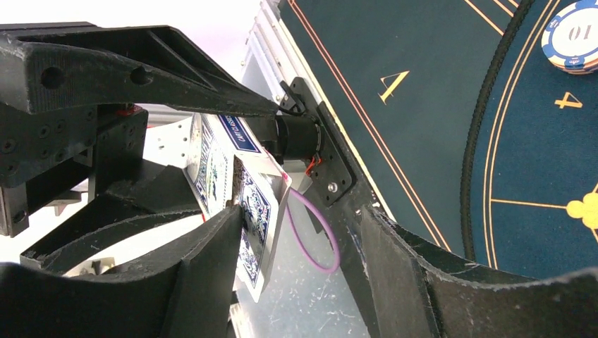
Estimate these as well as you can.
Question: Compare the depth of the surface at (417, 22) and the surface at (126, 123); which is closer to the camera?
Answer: surface at (126, 123)

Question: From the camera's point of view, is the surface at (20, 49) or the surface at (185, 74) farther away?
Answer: surface at (185, 74)

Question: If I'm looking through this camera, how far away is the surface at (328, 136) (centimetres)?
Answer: 42

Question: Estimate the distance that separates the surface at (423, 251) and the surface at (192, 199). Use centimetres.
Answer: 15

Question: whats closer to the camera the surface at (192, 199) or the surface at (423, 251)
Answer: surface at (423, 251)

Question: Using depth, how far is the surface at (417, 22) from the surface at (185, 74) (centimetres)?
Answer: 25

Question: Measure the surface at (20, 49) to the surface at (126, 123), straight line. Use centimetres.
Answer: 9

